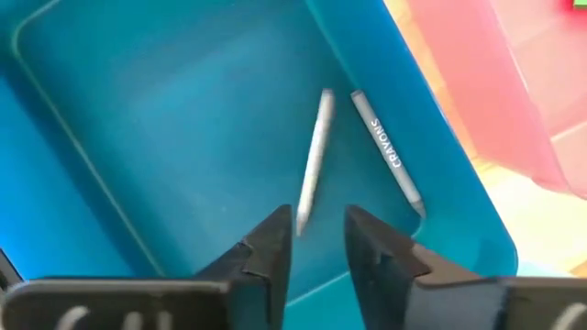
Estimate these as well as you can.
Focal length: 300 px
1. What forward distance along the approach axis separates the fingertips from the pink bin at x=506, y=100?
Approximately 3.9 cm
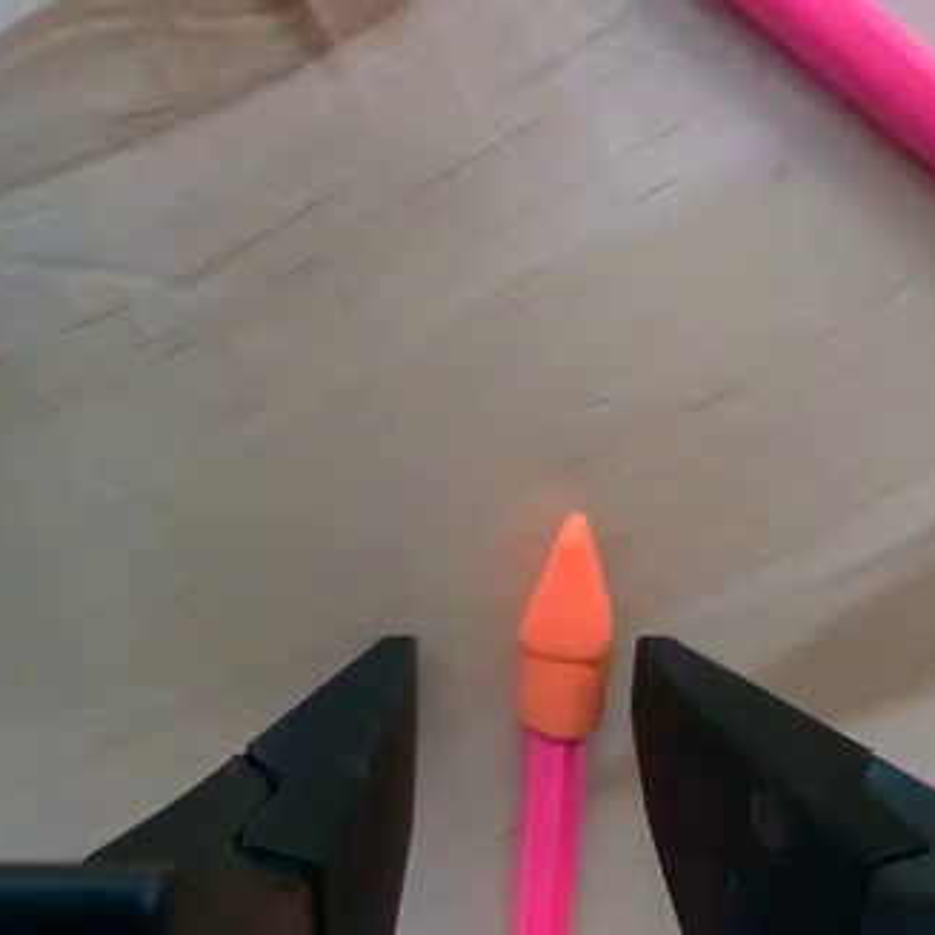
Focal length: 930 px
2. What forward distance along the approach axis separates the fingertips from the pink pencil at x=884, y=70?
Approximately 0.8 cm
